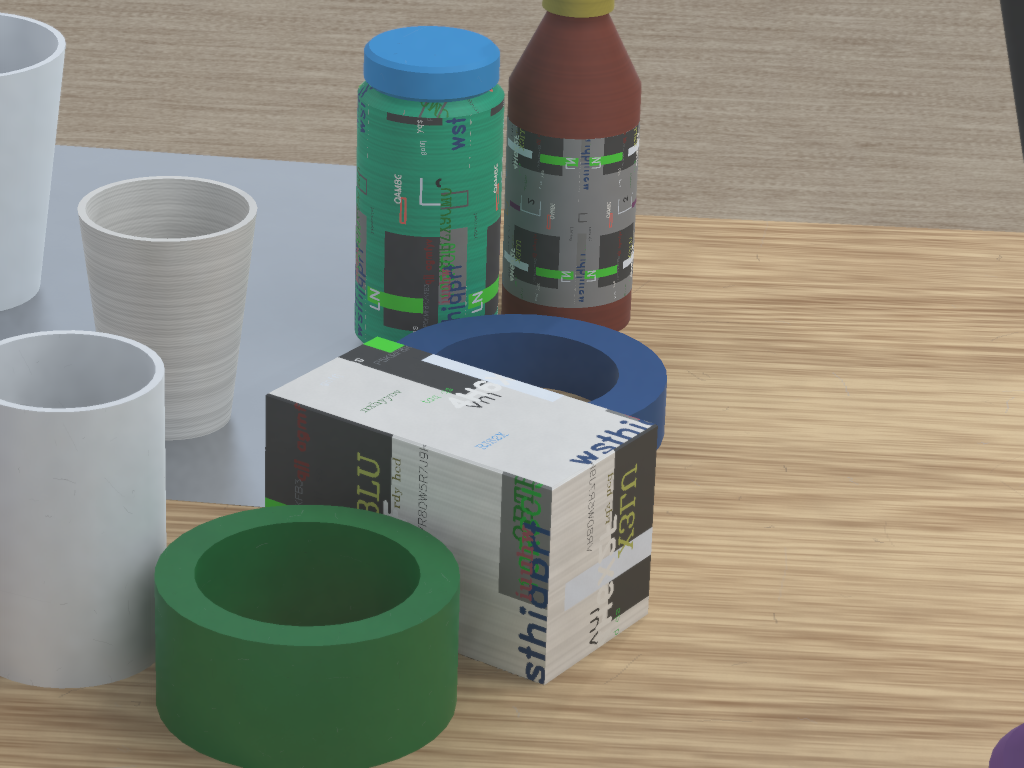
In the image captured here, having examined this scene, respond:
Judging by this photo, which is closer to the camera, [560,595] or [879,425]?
[560,595]

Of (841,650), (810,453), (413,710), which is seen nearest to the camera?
(413,710)

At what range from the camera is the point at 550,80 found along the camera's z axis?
142.7 cm

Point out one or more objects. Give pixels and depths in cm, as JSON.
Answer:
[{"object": "jar", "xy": [427, 180], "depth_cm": 139.8}]

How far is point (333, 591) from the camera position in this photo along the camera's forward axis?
3.967ft

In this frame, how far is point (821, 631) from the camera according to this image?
4.063 feet

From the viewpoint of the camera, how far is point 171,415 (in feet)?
4.462

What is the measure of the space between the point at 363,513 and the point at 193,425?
17.8 cm

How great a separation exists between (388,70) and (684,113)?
10.208ft

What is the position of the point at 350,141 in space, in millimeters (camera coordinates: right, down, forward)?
(-203, -304, 4347)

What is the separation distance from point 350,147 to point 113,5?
2.098 feet

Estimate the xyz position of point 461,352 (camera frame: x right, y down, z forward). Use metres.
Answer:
(-0.021, -0.013, 1.407)

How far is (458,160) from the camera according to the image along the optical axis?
1.397m

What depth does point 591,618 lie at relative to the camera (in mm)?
1211

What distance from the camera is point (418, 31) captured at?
1423 mm

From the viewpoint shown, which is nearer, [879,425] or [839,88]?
[879,425]

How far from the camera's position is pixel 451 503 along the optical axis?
119.3cm

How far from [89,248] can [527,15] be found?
3521 millimetres
